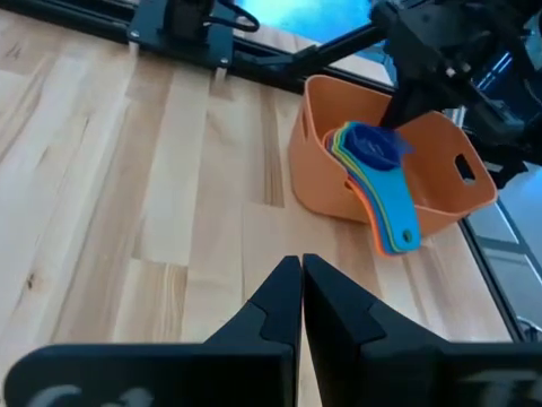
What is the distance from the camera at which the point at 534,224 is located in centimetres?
221.6

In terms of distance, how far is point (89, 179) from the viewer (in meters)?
0.336

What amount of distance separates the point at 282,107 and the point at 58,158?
31.8 cm

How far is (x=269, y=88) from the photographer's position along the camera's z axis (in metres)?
0.571

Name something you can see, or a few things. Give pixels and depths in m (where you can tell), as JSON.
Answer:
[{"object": "cups", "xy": [376, 170], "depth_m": 0.369}, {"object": "basket wall", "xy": [325, 124]}]

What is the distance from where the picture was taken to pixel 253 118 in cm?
49.9

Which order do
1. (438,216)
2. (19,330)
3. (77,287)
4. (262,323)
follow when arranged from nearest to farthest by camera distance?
(262,323), (19,330), (77,287), (438,216)

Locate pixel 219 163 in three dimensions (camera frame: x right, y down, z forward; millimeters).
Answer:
(-59, -45, 416)

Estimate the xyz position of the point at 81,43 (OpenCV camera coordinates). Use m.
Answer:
(-0.245, -0.207, 0.467)

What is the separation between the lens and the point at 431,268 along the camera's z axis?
1.424 feet

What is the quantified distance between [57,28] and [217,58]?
0.693 feet

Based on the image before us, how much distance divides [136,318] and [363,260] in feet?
0.786

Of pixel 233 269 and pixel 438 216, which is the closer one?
pixel 233 269

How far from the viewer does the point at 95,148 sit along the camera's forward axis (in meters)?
0.362

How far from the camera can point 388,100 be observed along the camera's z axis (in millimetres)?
479

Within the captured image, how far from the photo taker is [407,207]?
0.351 m

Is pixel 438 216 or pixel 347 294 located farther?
pixel 438 216

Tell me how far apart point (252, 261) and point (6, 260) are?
0.636 ft
